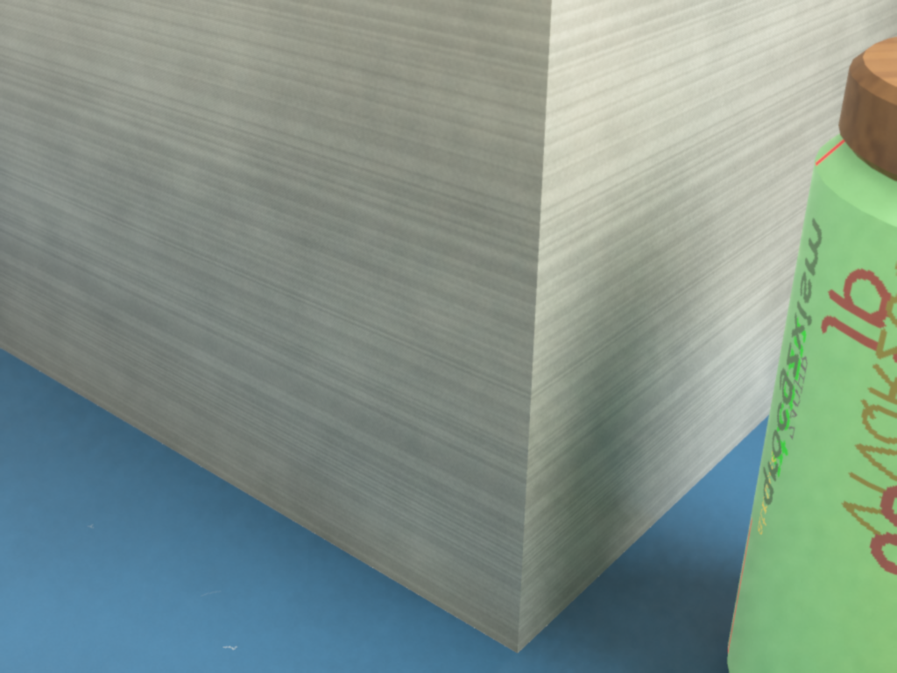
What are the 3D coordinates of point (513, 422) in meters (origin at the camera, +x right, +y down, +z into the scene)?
(0.015, 0.019, 0.244)

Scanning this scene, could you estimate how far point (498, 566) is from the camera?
0.266 m

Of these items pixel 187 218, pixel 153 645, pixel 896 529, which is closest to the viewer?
pixel 896 529

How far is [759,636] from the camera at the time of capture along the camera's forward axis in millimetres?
240

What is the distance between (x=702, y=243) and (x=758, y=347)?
7.2 centimetres

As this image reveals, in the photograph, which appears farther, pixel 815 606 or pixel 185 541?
pixel 185 541

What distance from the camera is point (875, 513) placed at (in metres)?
0.201

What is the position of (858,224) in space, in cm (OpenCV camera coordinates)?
(7.1, -1.9, 18.7)

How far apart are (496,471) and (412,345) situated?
36mm

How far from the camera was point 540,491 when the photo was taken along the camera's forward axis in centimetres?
25.6

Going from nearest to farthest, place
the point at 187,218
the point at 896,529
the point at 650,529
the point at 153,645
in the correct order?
the point at 896,529 → the point at 153,645 → the point at 187,218 → the point at 650,529

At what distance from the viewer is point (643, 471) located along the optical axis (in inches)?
11.85

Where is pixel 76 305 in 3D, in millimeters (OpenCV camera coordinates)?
(-122, -10, 357)

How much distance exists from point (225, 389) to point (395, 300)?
8.5cm

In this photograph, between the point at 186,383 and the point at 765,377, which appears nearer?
the point at 186,383

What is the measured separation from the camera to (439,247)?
9.40 inches

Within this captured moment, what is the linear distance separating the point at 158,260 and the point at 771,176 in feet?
0.578

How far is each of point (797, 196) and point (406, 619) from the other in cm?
16.9

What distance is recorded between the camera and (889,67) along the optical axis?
0.627ft

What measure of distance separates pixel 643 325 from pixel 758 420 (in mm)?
114

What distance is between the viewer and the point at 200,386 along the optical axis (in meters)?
0.326

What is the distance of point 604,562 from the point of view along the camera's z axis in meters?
0.300
